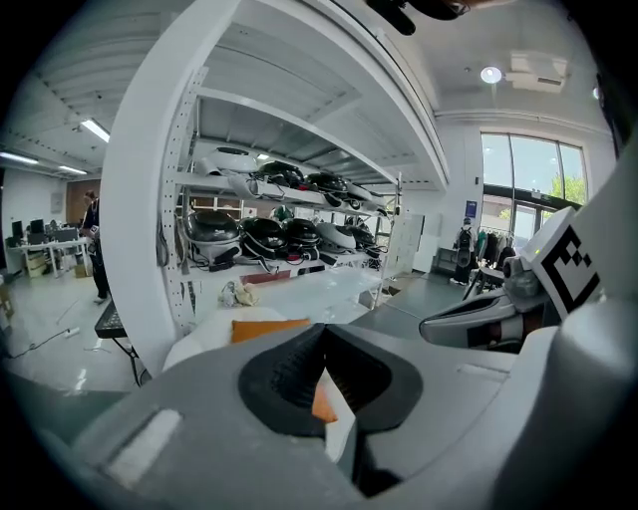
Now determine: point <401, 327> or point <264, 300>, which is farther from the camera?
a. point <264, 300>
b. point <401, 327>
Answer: b
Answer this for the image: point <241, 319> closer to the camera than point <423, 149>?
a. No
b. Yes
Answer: b
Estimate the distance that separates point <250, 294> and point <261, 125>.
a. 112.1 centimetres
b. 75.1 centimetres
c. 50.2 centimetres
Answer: a
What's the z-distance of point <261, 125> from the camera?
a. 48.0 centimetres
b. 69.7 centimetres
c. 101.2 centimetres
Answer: b
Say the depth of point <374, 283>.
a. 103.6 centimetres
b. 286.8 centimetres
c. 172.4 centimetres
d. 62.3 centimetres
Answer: c
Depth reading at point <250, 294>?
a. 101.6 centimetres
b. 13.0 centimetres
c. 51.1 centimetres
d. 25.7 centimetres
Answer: a
